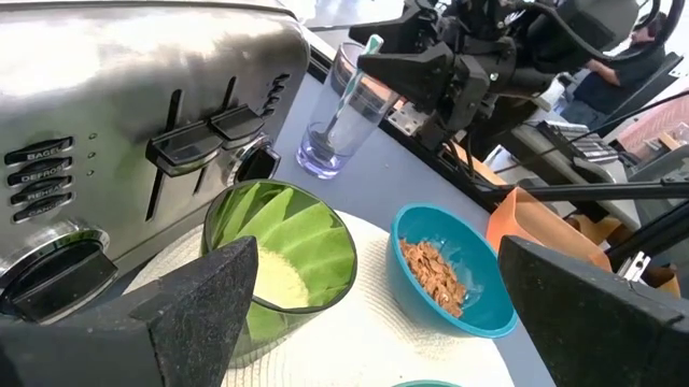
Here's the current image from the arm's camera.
claw tip to the cup located at (336,134) distance (m):
0.32
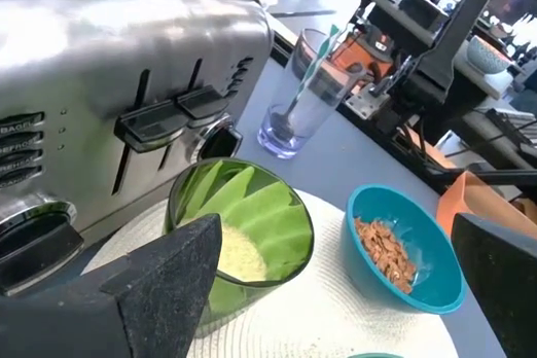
claw tip to the cup located at (315,86) distance (m):
0.29
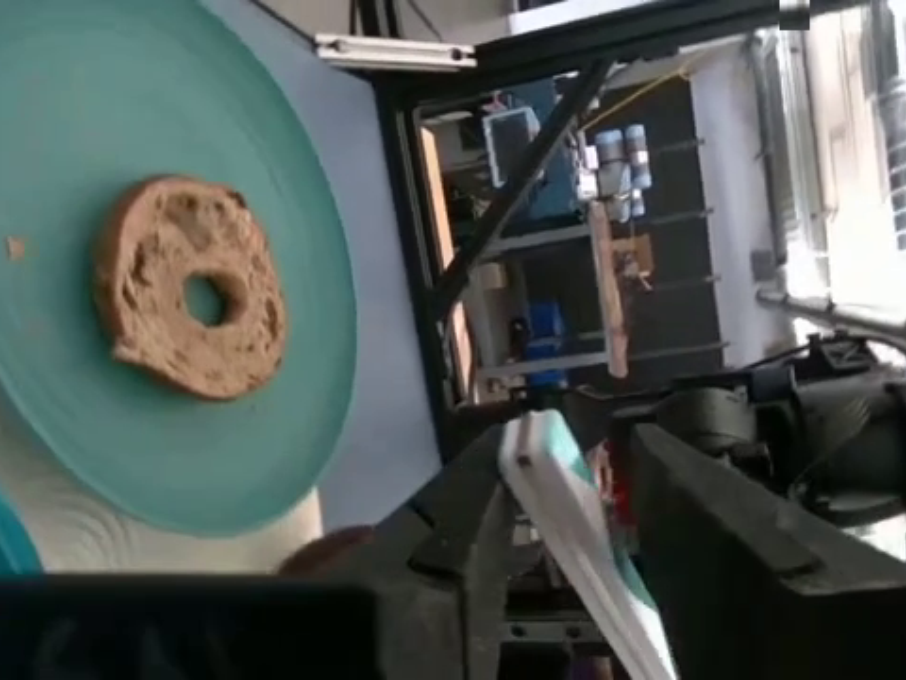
claw tip to the bagel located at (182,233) distance (m):
0.23
